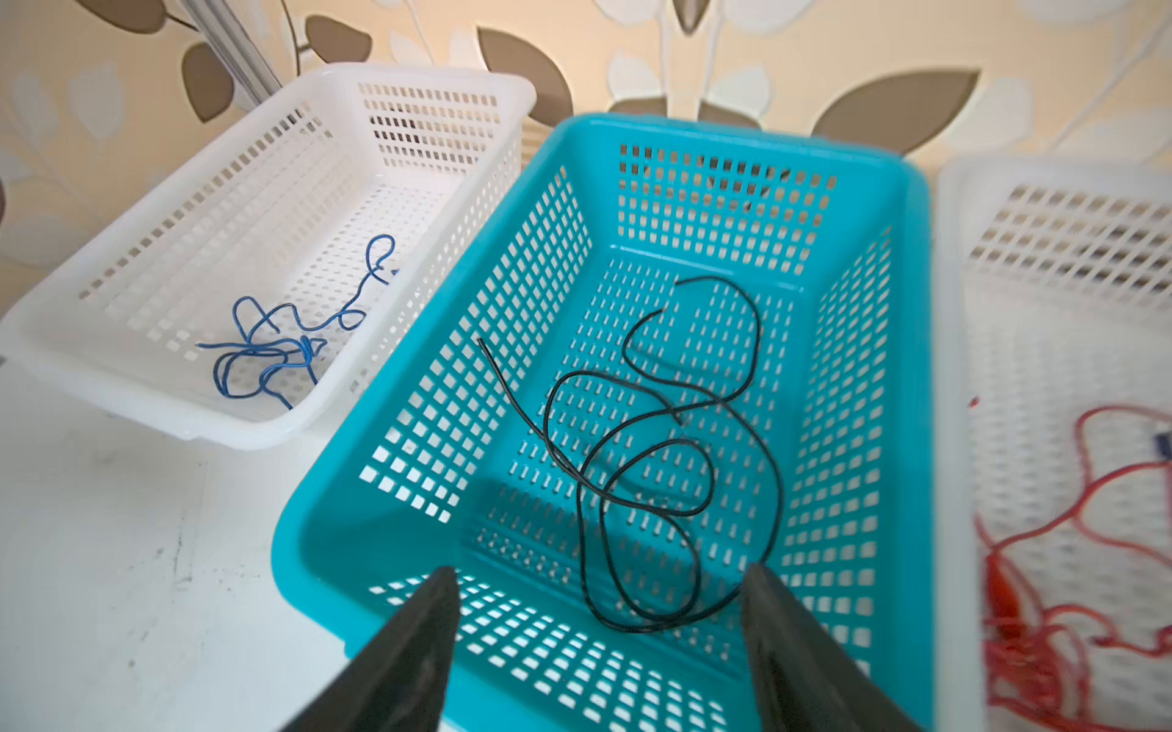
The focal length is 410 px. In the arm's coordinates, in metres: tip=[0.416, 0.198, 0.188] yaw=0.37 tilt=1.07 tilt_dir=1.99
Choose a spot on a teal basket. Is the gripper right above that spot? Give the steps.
Teal basket: pixel (641, 204)
Spot straight below the gripper: (623, 634)
Offset right in the image ≈ 0.028 m
Offset up in the image ≈ 0.296 m
Image right, in the arm's axes = (cos(yaw), sin(yaw)) = (cos(0.37), sin(0.37)) = (0.932, 0.362)
Image up, in the arm's axes = (-sin(yaw), cos(yaw)) = (-0.362, 0.932)
Move = offset right × image right + offset up × image up = 0.028 × (0.932, 0.362) + 0.296 × (-0.362, 0.932) = (-0.081, 0.286) m
New position = tip + move = (0.416, 0.198) + (-0.081, 0.286) = (0.335, 0.484) m
Length of the move = √((-0.081)² + 0.286²) = 0.297 m
Lined up (within 0.02 m)? 0.297 ≥ 0.02, so no
